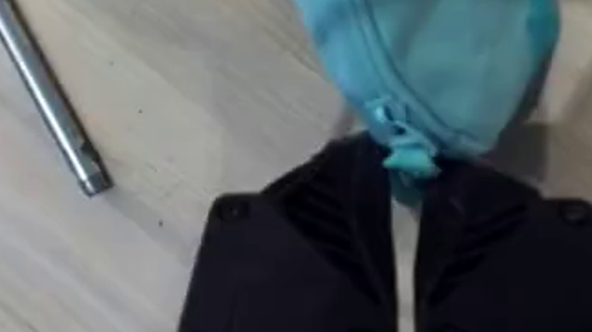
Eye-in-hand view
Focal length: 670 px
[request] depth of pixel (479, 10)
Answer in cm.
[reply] Around 19.5 cm.
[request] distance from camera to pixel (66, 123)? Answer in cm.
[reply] Looks like 32.1 cm.
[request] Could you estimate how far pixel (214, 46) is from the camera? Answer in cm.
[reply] It's about 28.7 cm away.
